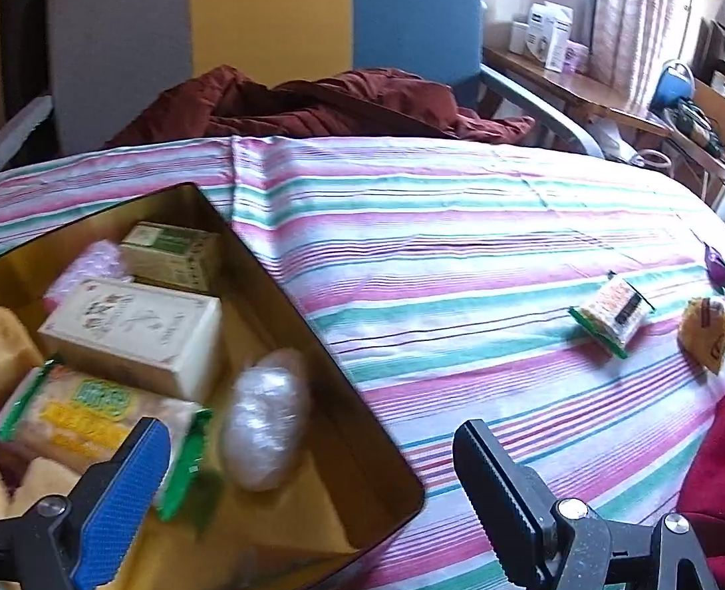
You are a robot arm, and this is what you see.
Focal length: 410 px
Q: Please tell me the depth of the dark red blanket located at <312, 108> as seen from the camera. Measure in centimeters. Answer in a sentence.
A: That's 55.8cm.
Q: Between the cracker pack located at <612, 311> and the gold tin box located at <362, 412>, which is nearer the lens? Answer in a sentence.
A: The gold tin box is closest.
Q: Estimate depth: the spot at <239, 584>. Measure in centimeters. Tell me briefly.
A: 15.0cm or so.
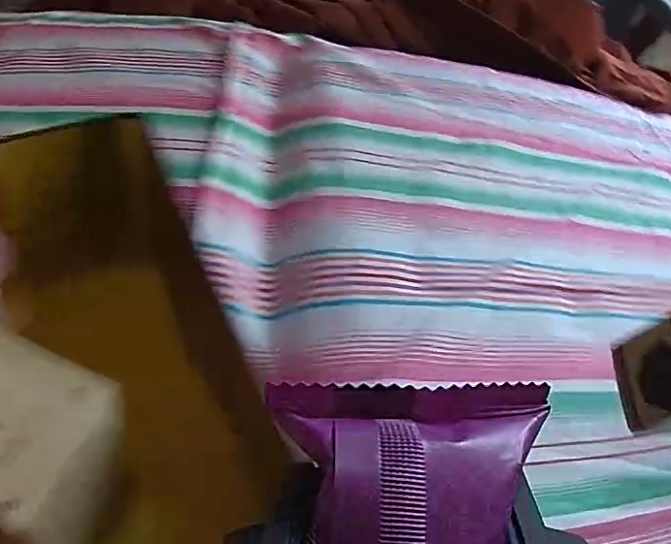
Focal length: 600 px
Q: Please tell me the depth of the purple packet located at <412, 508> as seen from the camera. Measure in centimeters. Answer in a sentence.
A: That's 8.8cm.
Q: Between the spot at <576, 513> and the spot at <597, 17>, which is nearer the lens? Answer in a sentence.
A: The spot at <576, 513> is closest.
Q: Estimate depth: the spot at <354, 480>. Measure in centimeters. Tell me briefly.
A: 9.1cm or so.
